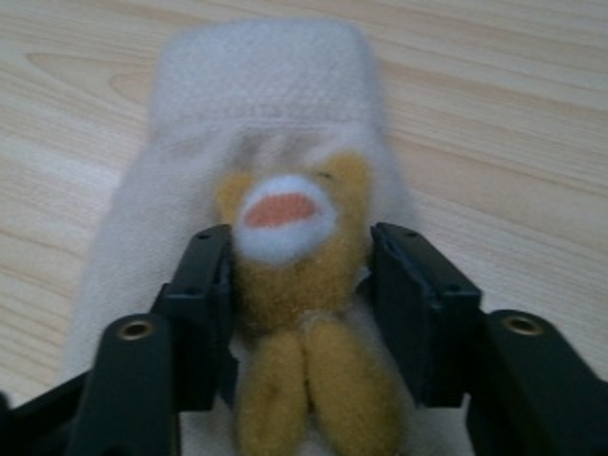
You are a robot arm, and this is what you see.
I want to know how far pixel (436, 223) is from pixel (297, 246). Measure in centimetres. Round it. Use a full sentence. The Euclidean distance from pixel (436, 223) to pixel (297, 246) measures 7 centimetres.
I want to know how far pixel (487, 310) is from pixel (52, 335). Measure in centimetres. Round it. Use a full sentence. The Euclidean distance from pixel (487, 310) to pixel (52, 335) measures 12 centimetres.
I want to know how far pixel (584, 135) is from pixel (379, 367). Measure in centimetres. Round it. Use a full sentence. The Euclidean distance from pixel (584, 135) to pixel (379, 367) measures 12 centimetres.
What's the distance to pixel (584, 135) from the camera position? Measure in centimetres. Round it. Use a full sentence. Measured from the camera, pixel (584, 135) is 15 centimetres away.
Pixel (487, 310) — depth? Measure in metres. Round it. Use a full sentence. Pixel (487, 310) appears at a camera distance of 0.12 metres.
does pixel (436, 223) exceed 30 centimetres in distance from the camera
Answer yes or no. No
